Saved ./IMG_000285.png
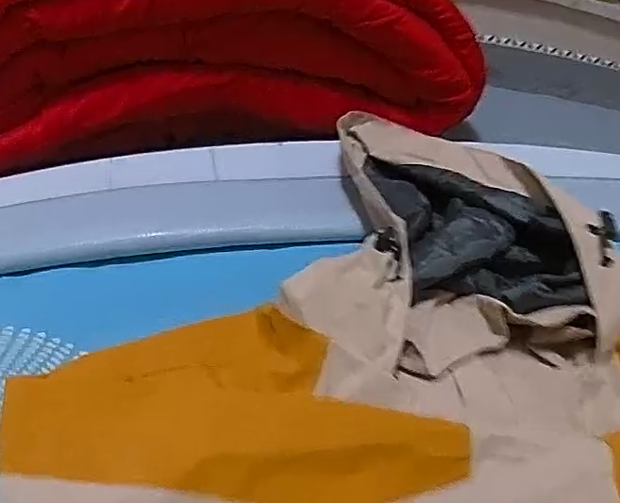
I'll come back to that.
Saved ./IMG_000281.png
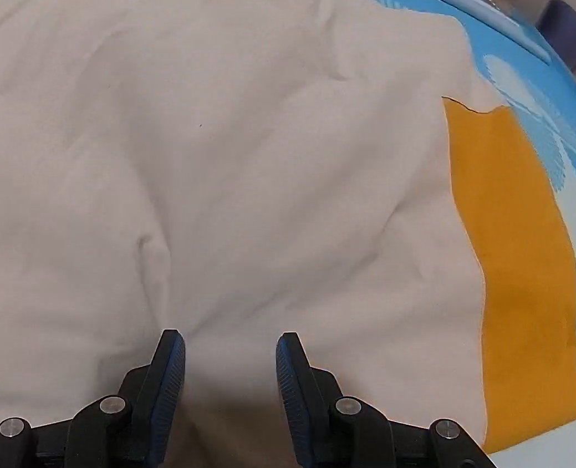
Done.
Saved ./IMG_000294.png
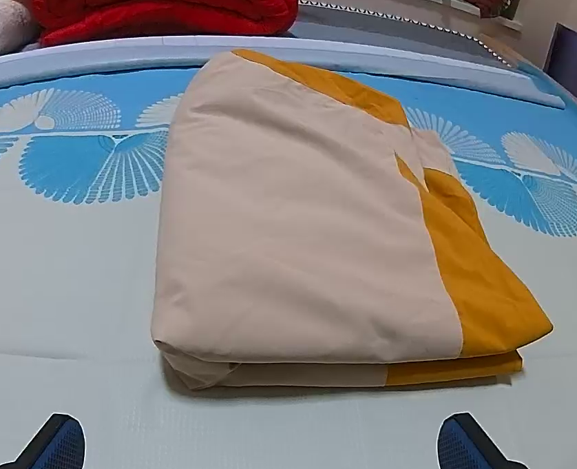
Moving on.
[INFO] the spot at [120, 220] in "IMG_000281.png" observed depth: 12.9cm
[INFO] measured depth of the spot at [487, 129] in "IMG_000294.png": 74.0cm
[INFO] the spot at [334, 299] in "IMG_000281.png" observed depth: 14.2cm
